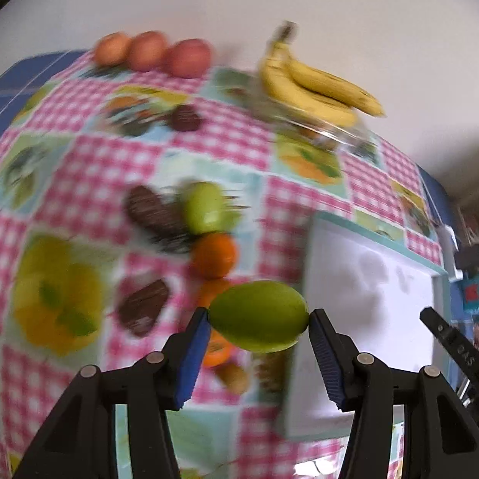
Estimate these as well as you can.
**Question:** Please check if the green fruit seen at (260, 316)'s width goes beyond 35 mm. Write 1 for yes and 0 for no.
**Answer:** 1

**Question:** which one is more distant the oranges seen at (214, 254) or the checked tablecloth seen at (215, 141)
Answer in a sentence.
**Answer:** Of the oranges seen at (214, 254) and the checked tablecloth seen at (215, 141), the more remote from the camera is the checked tablecloth.

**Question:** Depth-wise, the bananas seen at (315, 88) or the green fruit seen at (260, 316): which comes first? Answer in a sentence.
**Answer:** Comparing how far the bananas seen at (315, 88) and the green fruit seen at (260, 316) are from the camera, the nearer is the green fruit.

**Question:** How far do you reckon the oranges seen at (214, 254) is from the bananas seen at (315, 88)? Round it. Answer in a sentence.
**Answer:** The distance from the oranges seen at (214, 254) to the bananas seen at (315, 88) is 0.28 m.

